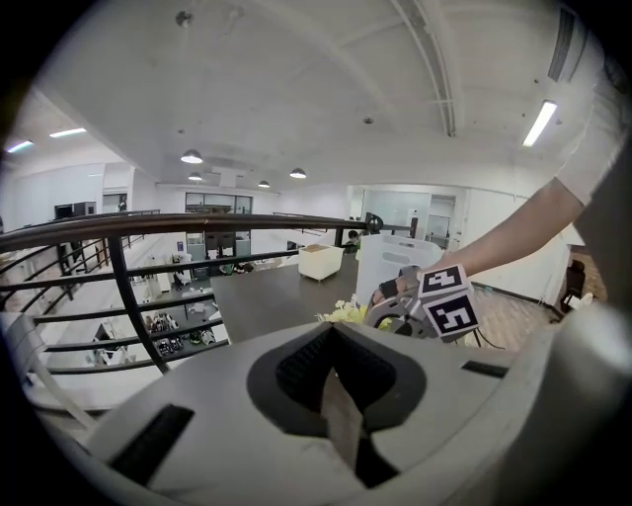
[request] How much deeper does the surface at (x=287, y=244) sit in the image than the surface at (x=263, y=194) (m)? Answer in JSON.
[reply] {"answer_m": 1.09}
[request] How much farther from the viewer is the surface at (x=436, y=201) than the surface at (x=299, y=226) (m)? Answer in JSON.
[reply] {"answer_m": 3.43}
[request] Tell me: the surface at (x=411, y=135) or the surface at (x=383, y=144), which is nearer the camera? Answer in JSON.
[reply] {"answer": "surface at (x=411, y=135)"}
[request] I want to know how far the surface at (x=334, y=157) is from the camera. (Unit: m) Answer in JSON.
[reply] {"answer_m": 4.50}
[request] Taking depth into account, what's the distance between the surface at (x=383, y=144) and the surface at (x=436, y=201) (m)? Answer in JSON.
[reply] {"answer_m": 2.68}
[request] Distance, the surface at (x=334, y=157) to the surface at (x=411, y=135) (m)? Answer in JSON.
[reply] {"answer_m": 2.44}
